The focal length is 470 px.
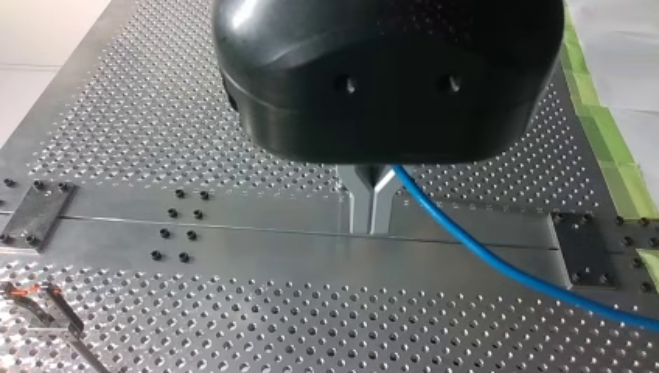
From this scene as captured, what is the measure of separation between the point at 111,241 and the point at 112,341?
0.122m

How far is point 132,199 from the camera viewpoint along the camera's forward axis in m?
0.571

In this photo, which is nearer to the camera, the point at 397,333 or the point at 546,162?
the point at 397,333

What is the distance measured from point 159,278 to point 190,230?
6.5 centimetres

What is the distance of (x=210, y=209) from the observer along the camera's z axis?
0.564m

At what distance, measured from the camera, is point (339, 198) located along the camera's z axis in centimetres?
57.9

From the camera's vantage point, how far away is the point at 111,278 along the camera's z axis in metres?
0.501

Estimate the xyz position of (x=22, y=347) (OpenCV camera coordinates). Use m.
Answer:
(-0.298, 0.139, 0.450)

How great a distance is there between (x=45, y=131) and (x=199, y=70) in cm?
23.3

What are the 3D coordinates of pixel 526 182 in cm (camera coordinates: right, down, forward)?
(24.2, -2.4, 60.0)

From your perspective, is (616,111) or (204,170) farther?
(616,111)

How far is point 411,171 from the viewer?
0.610 metres

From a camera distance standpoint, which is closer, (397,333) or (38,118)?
(397,333)

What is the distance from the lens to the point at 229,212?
56.1 centimetres

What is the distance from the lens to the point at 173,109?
68.0cm

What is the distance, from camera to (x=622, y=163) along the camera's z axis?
0.623 m

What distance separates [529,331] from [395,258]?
151 mm

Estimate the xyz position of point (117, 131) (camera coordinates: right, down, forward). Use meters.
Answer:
(-0.297, -0.096, 0.649)

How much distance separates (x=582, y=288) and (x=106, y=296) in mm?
496

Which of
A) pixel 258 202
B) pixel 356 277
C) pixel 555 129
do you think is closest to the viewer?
pixel 356 277

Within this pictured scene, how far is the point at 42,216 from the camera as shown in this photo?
0.547 metres

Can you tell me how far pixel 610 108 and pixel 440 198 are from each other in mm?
328

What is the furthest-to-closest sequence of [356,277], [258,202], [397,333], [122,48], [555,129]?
[122,48] > [555,129] > [258,202] > [356,277] > [397,333]
